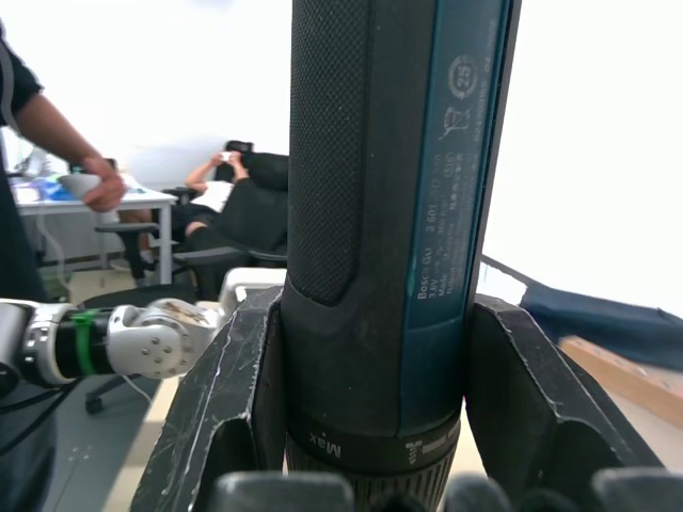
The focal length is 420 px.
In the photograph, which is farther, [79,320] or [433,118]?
[79,320]

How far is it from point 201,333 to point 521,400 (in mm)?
319

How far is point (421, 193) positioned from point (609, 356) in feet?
1.952

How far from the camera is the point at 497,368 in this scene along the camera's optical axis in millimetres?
71

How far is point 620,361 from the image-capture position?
523 mm

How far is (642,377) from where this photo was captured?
49.0 cm

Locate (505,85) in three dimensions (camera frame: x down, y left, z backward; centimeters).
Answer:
(-2.6, -2.5, -6.4)

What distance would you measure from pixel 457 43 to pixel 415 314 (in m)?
0.040

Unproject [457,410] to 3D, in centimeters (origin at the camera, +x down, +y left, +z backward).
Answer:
(3.1, -2.3, -8.2)

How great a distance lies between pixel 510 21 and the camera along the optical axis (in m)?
0.061

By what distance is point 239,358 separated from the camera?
0.065 meters

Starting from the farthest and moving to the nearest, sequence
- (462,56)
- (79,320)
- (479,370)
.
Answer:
1. (79,320)
2. (479,370)
3. (462,56)

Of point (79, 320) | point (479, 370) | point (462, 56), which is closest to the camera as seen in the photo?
point (462, 56)

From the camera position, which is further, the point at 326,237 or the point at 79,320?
the point at 79,320

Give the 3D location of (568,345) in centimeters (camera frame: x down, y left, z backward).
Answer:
(12.7, -31.3, -57.4)

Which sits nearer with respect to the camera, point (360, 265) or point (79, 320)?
point (360, 265)

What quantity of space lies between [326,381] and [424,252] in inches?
1.16

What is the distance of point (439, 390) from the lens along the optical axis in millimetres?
76

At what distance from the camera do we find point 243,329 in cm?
7.3

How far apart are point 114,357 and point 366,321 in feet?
1.074

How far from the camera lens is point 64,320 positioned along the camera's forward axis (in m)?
0.329

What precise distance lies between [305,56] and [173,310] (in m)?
0.323

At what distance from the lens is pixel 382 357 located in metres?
0.069
